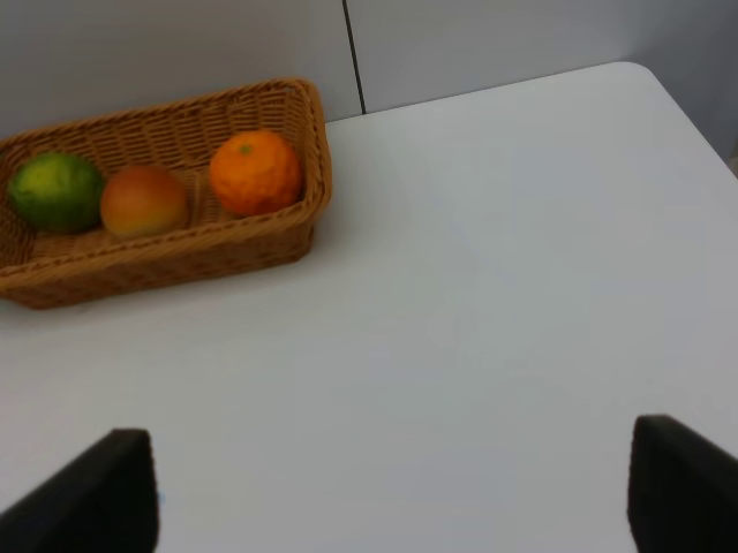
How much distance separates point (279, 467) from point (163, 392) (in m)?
0.106

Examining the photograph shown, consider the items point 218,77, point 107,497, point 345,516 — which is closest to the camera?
point 107,497

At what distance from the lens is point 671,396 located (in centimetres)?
41.9

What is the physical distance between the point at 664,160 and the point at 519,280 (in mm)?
174

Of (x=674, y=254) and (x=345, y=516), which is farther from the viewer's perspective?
(x=674, y=254)

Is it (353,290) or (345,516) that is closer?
(345,516)

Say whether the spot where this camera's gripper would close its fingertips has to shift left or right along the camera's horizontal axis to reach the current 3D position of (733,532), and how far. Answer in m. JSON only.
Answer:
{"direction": "right", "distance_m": 0.045}

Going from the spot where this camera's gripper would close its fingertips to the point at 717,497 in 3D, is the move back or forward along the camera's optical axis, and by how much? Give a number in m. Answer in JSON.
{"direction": "back", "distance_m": 0.022}

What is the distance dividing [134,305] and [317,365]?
162 millimetres

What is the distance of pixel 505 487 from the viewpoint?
0.394 m

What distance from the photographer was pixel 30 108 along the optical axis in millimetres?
604

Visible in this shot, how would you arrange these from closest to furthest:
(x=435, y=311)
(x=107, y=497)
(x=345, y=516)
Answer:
(x=107, y=497)
(x=345, y=516)
(x=435, y=311)

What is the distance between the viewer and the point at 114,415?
0.466 m

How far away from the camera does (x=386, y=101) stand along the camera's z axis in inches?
25.87

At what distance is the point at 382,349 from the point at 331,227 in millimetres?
134

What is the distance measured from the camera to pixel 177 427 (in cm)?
45.2

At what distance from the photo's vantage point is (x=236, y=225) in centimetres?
48.7

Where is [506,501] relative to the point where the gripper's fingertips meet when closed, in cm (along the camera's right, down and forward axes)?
(7.3, 9.1, 26.9)

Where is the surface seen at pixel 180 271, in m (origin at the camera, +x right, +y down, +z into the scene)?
(-0.140, -0.008, 0.521)

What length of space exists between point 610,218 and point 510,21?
0.207 meters

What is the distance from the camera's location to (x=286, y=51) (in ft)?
1.962

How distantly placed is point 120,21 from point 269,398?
0.327 meters

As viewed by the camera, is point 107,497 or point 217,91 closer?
point 107,497

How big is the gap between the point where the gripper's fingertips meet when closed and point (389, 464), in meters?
0.304

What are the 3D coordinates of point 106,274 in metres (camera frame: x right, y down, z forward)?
(-0.188, -0.005, 0.504)

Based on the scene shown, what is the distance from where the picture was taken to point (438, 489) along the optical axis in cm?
39.9

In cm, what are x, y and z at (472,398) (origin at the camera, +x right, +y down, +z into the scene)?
(6.6, 7.3, 43.6)
